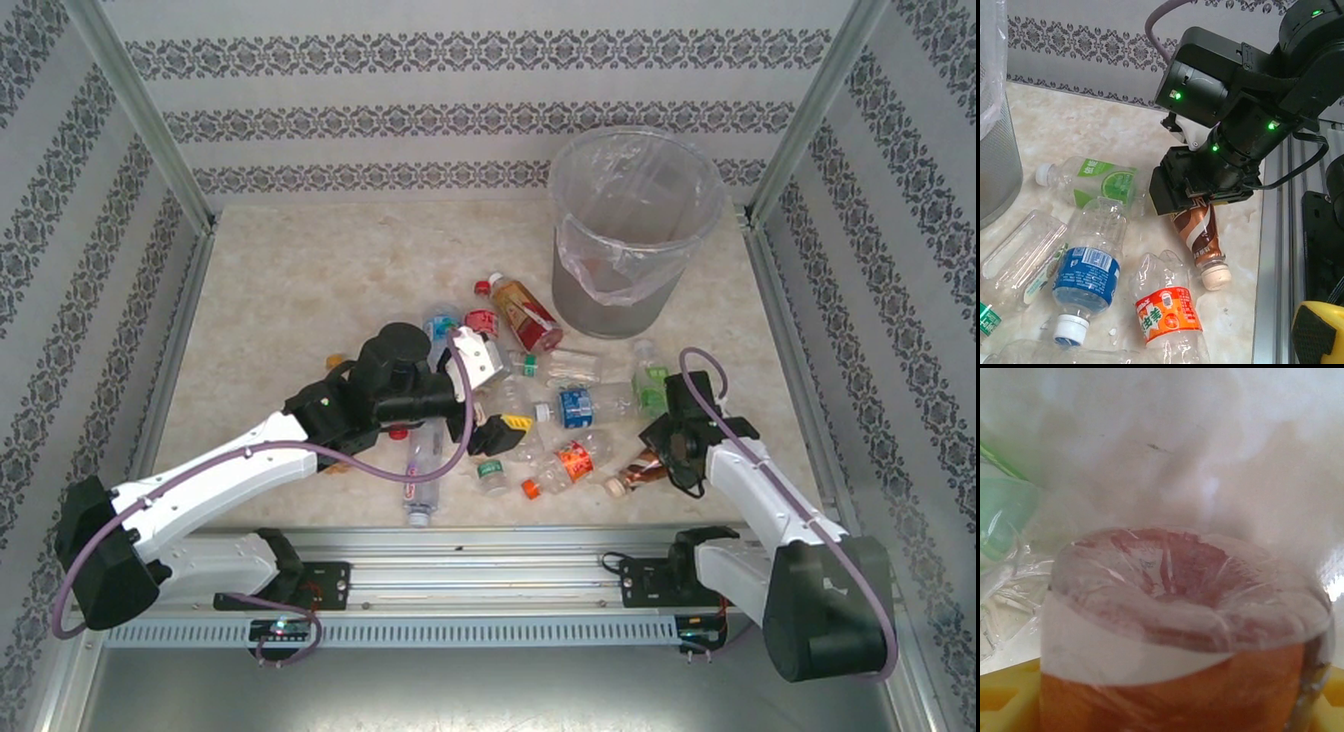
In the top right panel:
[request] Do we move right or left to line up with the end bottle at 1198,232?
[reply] Pretty sure it's right.
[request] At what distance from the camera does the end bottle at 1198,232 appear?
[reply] That's 374 millimeters.
